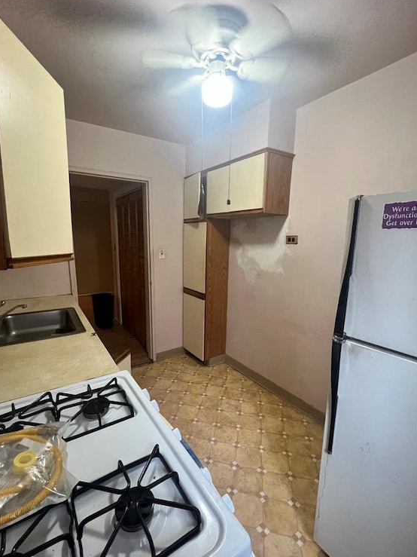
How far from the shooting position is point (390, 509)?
35.9 inches

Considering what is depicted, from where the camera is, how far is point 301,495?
56.8 inches

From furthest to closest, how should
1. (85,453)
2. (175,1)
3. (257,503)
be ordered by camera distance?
(257,503) > (175,1) > (85,453)

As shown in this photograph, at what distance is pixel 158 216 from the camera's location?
8.93ft

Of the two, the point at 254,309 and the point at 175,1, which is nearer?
the point at 175,1

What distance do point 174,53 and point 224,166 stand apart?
104cm

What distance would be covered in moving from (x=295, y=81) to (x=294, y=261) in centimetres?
117

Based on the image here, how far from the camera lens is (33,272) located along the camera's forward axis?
2.16m

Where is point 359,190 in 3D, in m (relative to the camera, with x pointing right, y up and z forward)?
(0.96, 0.55, 1.69)

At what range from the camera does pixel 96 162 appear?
2.33 m

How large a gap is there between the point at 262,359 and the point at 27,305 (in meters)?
2.06

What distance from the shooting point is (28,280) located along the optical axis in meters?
2.15

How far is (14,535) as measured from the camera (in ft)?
1.52

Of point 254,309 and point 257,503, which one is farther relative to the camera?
point 254,309

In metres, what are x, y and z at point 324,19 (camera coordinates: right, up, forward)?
(0.50, 1.11, 1.16)

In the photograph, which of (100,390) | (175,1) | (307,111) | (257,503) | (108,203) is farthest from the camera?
(108,203)

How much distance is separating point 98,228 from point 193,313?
3.57 m

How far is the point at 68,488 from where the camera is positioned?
0.52 meters

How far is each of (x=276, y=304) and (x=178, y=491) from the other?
6.10 feet

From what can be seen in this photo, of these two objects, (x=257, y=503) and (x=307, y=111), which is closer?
(x=257, y=503)

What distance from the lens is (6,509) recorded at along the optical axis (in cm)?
47

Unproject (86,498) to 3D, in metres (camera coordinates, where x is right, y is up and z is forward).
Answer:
(-0.27, -0.48, 0.54)

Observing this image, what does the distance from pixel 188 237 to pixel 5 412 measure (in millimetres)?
2240
